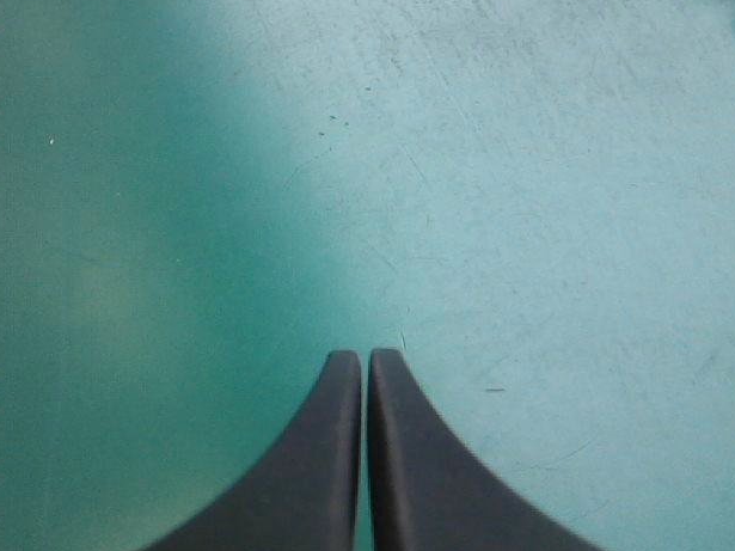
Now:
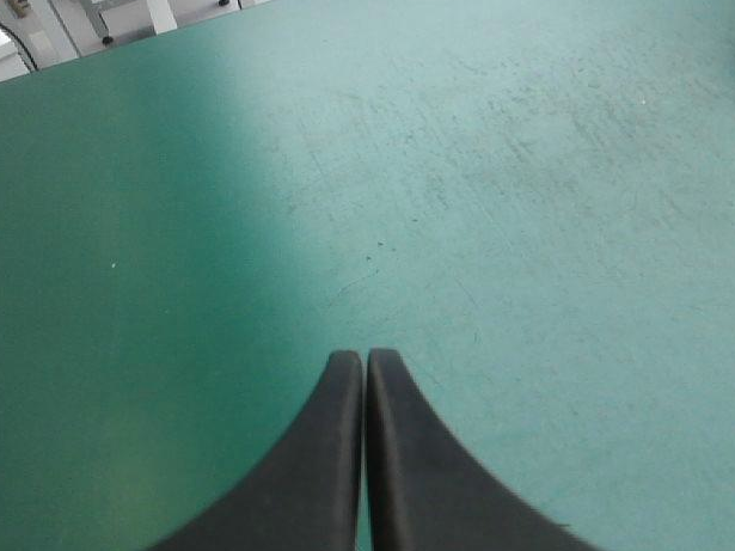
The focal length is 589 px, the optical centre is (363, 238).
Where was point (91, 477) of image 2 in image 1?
[71, 362]
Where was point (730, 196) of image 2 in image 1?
[687, 60]
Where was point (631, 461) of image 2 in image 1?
[560, 335]
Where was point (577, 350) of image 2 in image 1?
[522, 231]
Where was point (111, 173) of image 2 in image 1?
[27, 25]
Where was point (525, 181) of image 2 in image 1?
[483, 40]
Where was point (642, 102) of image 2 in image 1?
out of view
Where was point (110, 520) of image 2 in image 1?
[96, 400]
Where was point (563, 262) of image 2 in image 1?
[515, 137]
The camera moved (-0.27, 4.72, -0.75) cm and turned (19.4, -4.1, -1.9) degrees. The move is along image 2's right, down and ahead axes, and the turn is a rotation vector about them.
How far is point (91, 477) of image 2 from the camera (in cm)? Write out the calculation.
In image 1: (71, 362)
Lens distortion: small
With the camera's turn undone = (71, 362) rotated by (-19.4, 4.1, 1.9) degrees = (78, 576)
Parallax in y = 576 - 477 = 99 px
Pixels from centre = 576 - 238 = 338 px
Depth = (focal length · move down - pixels from centre · move ahead) / parallax = (589 · 4.72 - 338 · (-0.75)) / 99 = (2780.08 - (-253.5)) / 99 = 3033.58 / 99 = 30.6 cm
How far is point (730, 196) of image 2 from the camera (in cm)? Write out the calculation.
In image 1: (687, 60)
Lens distortion: small
With the camera's turn undone = (687, 60) rotated by (-19.4, 4.1, 1.9) degrees = (732, 273)
Parallax in y = 273 - 196 = 77 px
Pixels from centre = 273 - 238 = 35 px
Depth = (focal length · move down - pixels from centre · move ahead) / parallax = (589 · 4.72 - 35 · (-0.75)) / 77 = (2780.08 - (-26.25)) / 77 = 2806.33 / 77 = 36.4 cm
